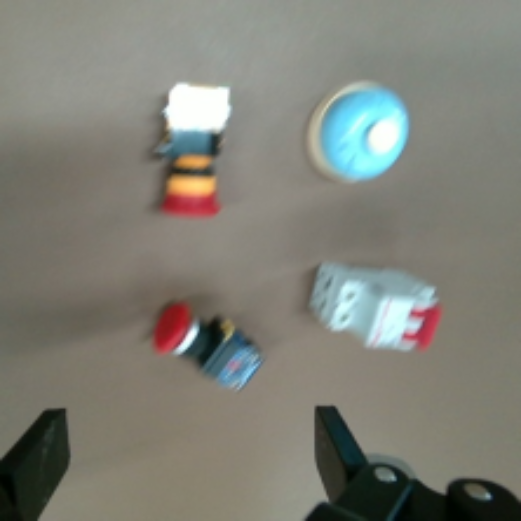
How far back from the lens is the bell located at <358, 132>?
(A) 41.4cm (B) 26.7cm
(B) 26.7cm
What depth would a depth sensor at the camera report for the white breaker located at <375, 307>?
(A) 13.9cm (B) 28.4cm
(B) 28.4cm
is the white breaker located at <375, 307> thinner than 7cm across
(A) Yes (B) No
(B) No
